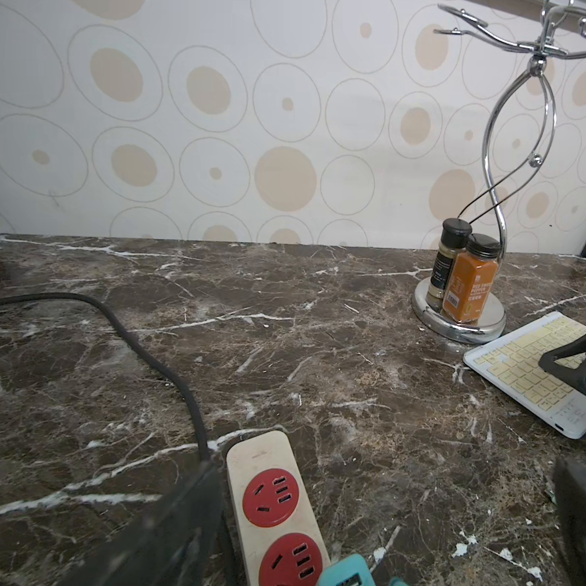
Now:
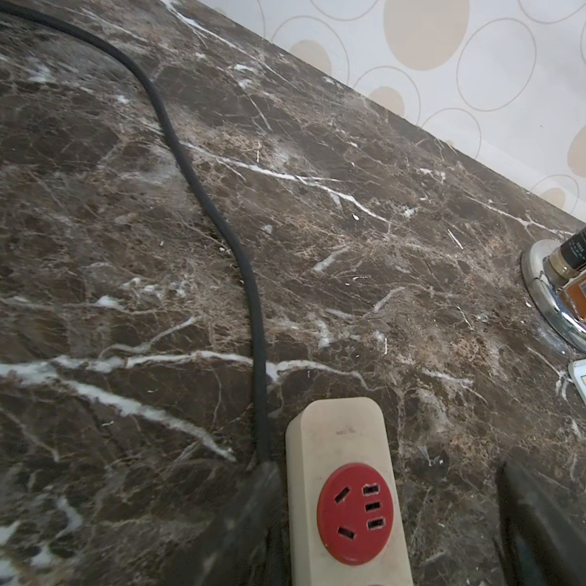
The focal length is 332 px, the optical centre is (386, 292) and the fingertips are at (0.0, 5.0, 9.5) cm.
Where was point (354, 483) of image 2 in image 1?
[266, 481]
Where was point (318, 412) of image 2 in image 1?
[238, 449]
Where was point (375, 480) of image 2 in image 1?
[282, 474]
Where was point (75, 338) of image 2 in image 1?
[76, 471]
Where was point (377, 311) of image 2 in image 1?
[291, 380]
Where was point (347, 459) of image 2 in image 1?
[261, 470]
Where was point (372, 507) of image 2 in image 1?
[281, 490]
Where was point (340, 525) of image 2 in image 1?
[259, 506]
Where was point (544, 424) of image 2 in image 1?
[444, 406]
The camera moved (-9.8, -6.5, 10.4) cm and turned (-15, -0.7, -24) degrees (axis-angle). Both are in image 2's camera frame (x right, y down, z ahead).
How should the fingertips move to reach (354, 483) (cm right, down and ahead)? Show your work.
Same point in image 1: (266, 481)
Lens distortion: small
Without the rotation = (266, 481) rotated by (15, 0.7, 24) degrees = (237, 324)
Parallax in y = 324 - 483 = -159 px
Pixels from centre = 324 - 292 = 32 px
Depth = (focal length * move down - pixels from centre * move ahead) / parallax = (332 * (-6.5) - 32 * 10.4) / (-159) = (-2158 - 332.8) / (-159) = -2490.8 / (-159) = 15.7 cm
Right of the camera: about -1.5 cm
Down from the camera: about 8.5 cm
Offset = (right, down, depth) - fingertips = (-1.5, 8.5, 15.7) - (0.0, 5.0, 9.5) = (-1.5, 3.5, 6.2) cm
Would closing now pinch that exact spot? no
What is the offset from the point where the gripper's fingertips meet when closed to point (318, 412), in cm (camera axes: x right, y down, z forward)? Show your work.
Same point in image 1: (238, 449)
Lens distortion: small
Without the rotation = (238, 449) rotated by (15, 0.7, 24) degrees = (221, 288)
Parallax in y = 288 - 412 = -124 px
Pixels from centre = 288 - 292 = -4 px
Depth = (focal length * move down - pixels from centre * move ahead) / parallax = (332 * (-6.5) - (-4) * 10.4) / (-124) = (-2158 - (-41.6)) / (-124) = -2116.4 / (-124) = 17.1 cm
Right of the camera: about -3.5 cm
Down from the camera: about 5.8 cm
Offset = (right, down, depth) - fingertips = (-3.5, 5.8, 17.1) - (0.0, 5.0, 9.5) = (-3.5, 0.8, 7.6) cm
Would closing now pinch that exact spot? no
